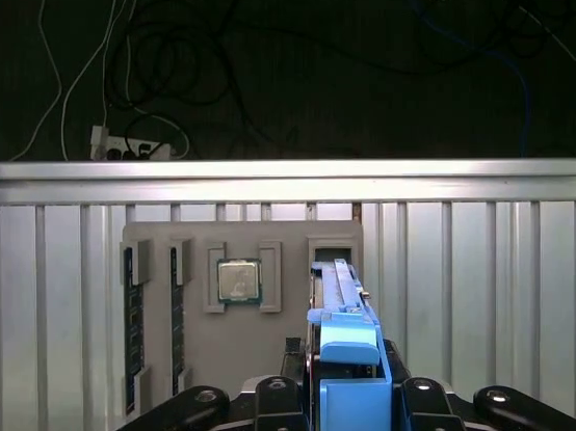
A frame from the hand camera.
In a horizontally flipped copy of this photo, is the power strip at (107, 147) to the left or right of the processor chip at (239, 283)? right
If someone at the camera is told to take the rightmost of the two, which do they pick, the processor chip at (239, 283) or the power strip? the processor chip
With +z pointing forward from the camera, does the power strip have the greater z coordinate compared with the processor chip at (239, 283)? yes
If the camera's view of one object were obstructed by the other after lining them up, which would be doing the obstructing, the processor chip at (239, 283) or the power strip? the processor chip
